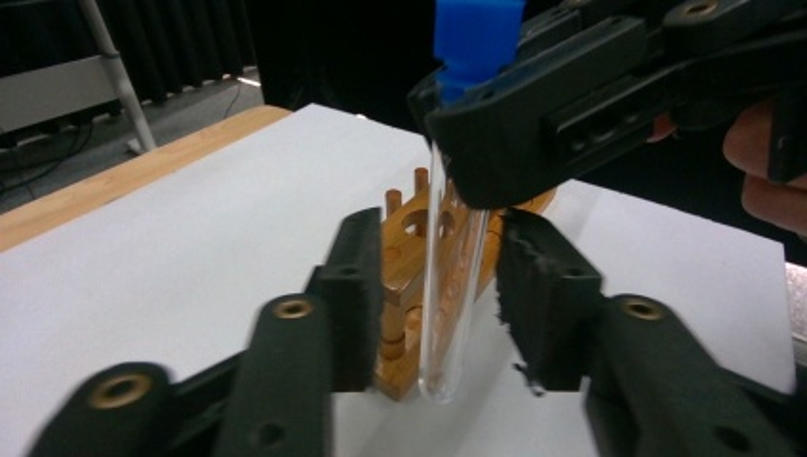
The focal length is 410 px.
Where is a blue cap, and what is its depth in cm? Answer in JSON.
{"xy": [478, 25], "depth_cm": 7.8}
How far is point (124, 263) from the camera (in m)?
0.303
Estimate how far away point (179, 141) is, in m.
0.493
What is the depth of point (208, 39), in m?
2.119
